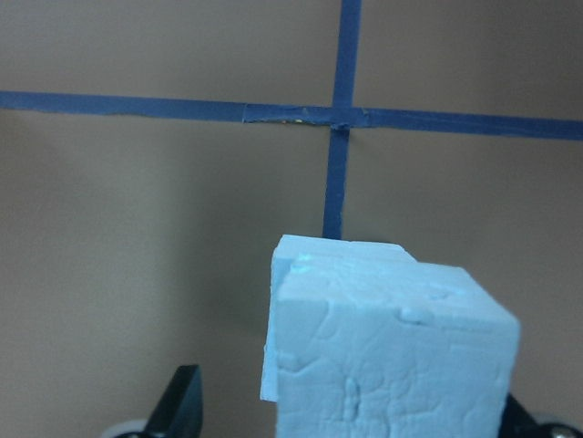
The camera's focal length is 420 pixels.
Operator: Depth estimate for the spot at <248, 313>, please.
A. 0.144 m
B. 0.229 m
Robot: B.
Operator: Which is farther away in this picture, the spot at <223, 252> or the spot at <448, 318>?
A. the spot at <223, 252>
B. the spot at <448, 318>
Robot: A.
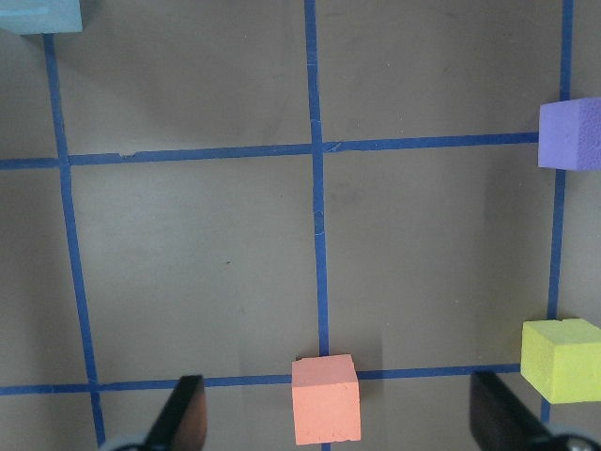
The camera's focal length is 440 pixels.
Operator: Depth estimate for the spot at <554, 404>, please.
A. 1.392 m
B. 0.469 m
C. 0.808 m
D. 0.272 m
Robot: B.
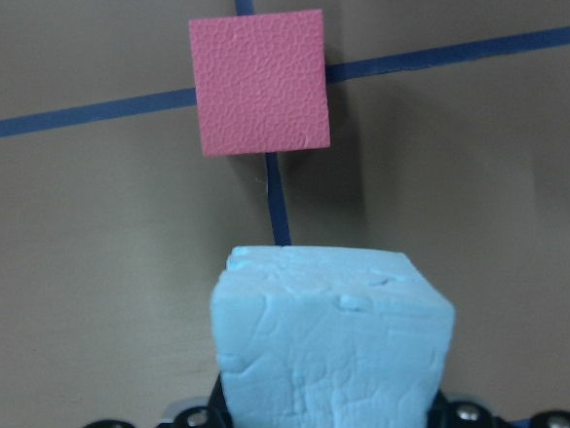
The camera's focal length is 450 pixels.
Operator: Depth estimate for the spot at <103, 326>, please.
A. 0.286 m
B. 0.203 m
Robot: A.
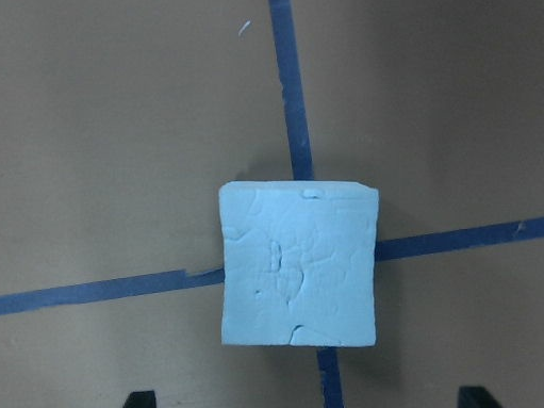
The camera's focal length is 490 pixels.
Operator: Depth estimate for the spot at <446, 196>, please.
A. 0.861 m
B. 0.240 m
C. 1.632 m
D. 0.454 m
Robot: B.
